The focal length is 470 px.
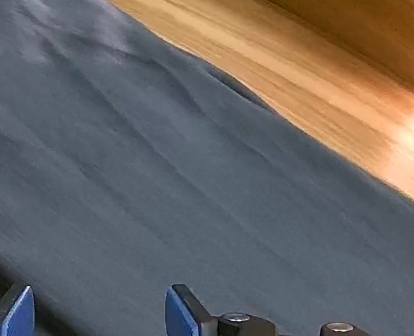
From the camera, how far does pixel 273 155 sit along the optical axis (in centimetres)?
32.0

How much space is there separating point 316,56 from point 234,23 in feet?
0.304

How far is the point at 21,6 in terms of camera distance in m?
0.296

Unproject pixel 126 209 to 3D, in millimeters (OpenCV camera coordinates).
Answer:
(-44, 23, 254)

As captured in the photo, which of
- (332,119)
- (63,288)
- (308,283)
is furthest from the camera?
(332,119)

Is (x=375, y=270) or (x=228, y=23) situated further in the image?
(x=228, y=23)

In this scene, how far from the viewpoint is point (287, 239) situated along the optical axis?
29.0 cm

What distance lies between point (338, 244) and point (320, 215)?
0.024 m

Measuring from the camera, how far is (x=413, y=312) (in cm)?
29.1

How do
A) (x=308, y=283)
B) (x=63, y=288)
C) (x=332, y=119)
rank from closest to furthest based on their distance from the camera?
(x=63, y=288) → (x=308, y=283) → (x=332, y=119)

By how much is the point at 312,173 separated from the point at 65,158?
171 millimetres

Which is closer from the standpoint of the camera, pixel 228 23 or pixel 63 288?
pixel 63 288

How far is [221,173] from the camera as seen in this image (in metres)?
0.297

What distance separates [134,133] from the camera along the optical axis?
286 millimetres

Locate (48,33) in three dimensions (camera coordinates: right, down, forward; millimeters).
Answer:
(-105, -92, 297)

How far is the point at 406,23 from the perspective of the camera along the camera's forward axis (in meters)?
0.449

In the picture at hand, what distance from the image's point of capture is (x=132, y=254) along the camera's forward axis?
238mm

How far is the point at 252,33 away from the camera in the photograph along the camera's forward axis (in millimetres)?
471

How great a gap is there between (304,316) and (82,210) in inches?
5.52

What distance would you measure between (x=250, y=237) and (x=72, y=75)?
0.498 ft

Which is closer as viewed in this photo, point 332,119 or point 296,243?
point 296,243

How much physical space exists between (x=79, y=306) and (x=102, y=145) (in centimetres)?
10.2

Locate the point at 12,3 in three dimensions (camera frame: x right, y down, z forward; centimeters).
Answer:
(-13.2, -11.7, 29.5)
